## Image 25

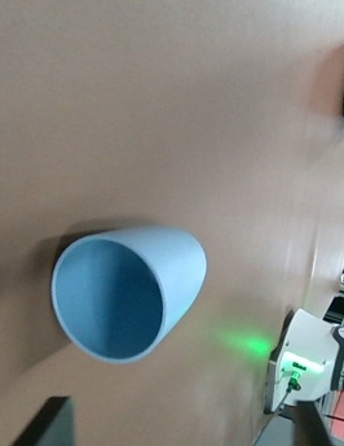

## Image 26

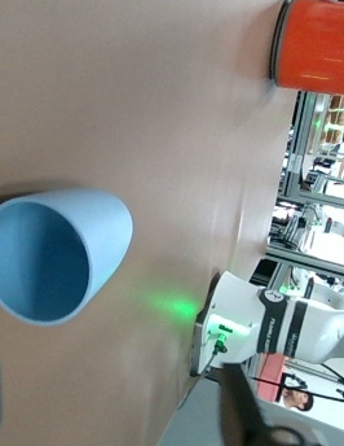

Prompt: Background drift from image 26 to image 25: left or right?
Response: right

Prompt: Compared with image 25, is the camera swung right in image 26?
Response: yes

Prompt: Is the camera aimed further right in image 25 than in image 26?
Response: no

